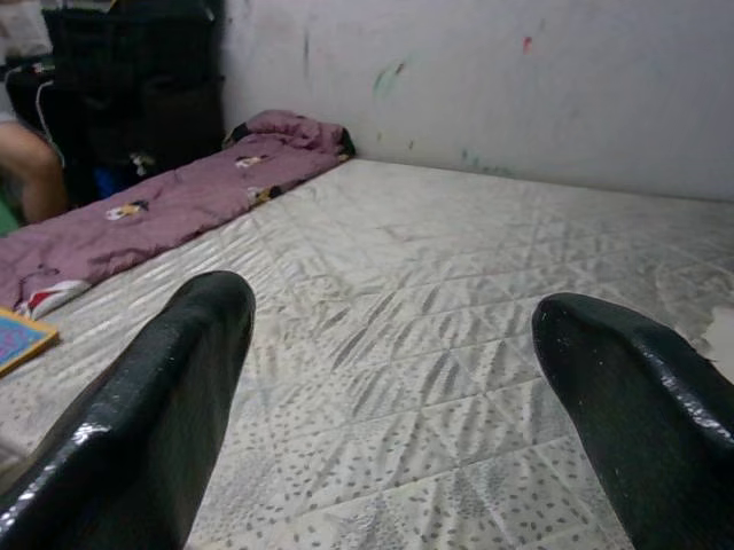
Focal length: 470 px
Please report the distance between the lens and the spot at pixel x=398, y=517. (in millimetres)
478 mm.
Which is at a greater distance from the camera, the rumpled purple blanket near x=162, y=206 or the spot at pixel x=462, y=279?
The rumpled purple blanket near x=162, y=206.
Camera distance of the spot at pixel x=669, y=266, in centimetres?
95.3 cm.
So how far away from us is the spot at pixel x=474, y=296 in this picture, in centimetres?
85.2 cm.
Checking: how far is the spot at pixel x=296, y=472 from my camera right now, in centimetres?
52.5 cm.
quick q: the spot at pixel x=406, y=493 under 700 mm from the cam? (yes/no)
Yes.
